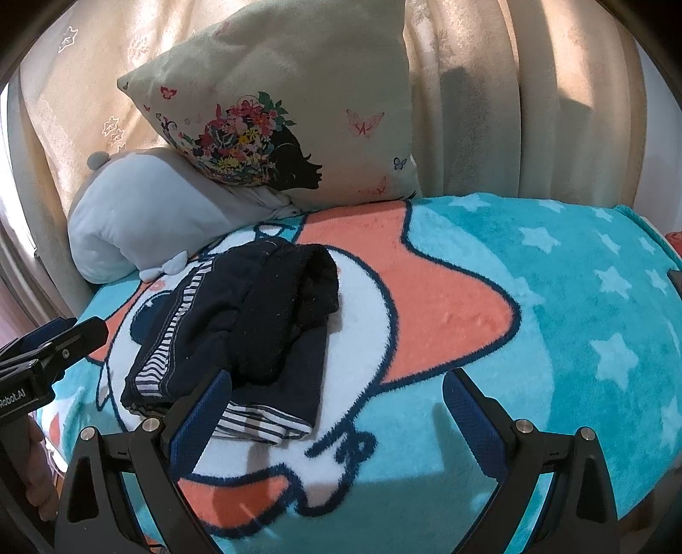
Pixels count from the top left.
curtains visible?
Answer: Yes.
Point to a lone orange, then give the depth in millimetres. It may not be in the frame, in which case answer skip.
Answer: skip
